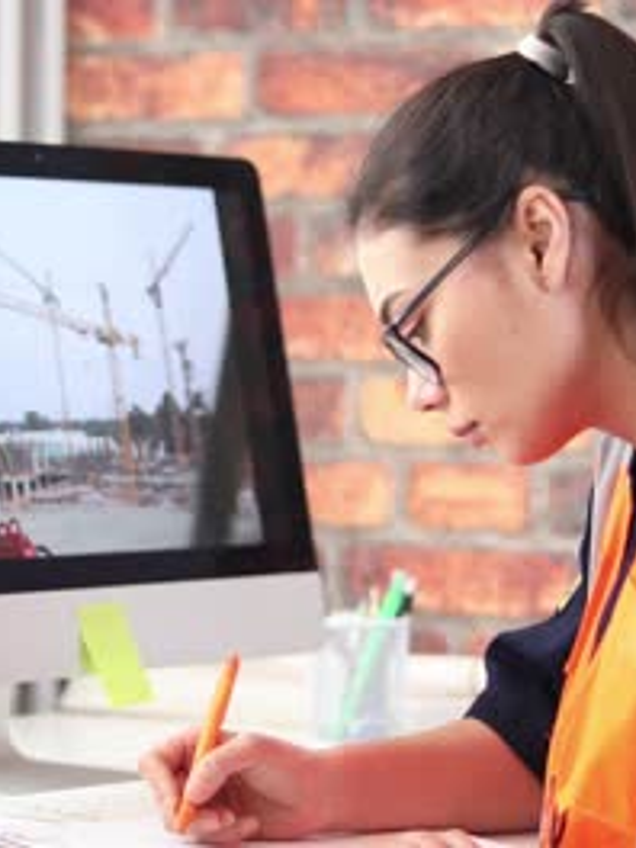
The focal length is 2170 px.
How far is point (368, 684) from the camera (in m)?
1.844
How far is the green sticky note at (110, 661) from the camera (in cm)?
155.8
